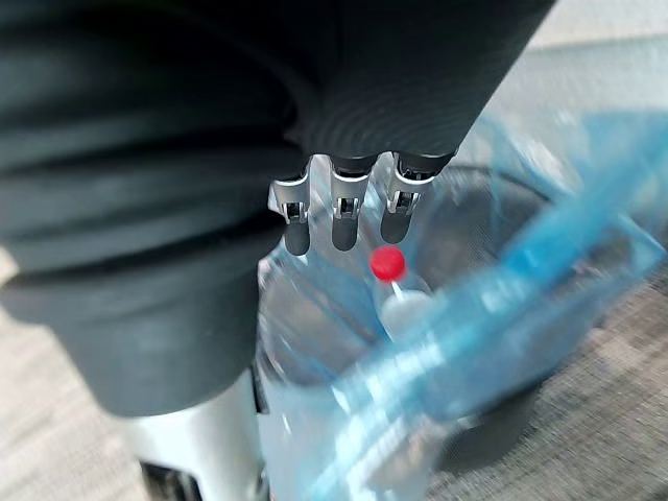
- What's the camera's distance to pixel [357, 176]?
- About 130mm.
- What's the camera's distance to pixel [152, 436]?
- About 65mm.
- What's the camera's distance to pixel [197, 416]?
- About 66mm.
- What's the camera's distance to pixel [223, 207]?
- About 54mm.
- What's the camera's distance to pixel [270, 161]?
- About 57mm.
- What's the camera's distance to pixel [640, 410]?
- About 283mm.
